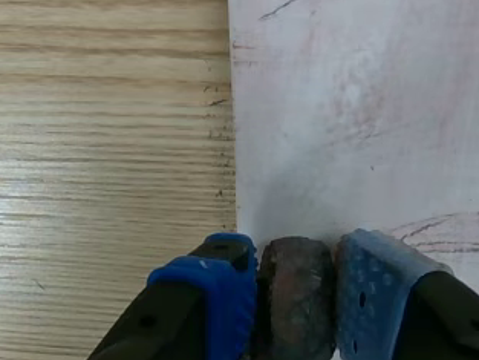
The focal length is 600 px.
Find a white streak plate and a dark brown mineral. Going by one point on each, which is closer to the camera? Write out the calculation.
White streak plate: at (420, 78), depth ≈ 9.7 cm
Dark brown mineral: at (293, 325), depth ≈ 12.8 cm
Compare the depths: 9.7 < 12.8
Closer to the camera: white streak plate
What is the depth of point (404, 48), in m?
0.095
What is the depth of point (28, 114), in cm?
12.3
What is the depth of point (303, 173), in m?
0.106
